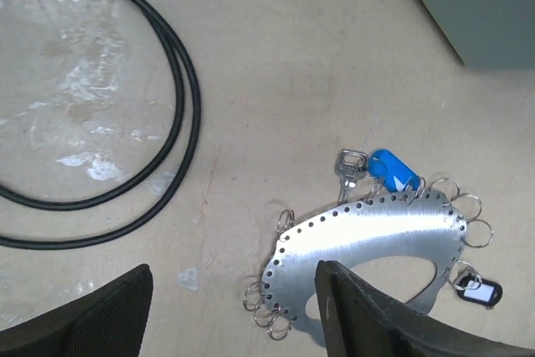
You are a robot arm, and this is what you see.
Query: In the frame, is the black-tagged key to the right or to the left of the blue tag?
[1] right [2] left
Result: [1] right
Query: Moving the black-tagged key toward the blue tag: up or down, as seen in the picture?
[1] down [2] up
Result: [2] up
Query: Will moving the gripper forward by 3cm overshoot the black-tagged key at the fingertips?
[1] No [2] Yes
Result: [1] No
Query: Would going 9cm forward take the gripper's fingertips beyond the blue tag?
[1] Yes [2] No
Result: [2] No
